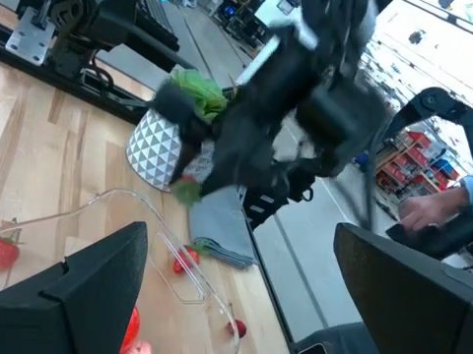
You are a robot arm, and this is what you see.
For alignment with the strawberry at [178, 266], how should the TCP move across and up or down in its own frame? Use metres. The sideways and vertical offset from the gripper's axis to the strawberry at [178, 266] is 0.056 m left and 0.189 m down.
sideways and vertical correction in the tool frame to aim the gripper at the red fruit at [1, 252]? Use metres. The in-plane displacement from the gripper axis to the red fruit at [1, 252] amounts to 0.196 m left and 0.098 m down.
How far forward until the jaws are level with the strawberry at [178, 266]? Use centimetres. In the pointing direction, the distance still to close between the jaws and the strawberry at [178, 266] is 25.1 cm.
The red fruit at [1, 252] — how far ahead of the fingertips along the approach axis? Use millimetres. Measured along the approach axis, the fingertips are short of the red fruit at [1, 252] by 141 mm.
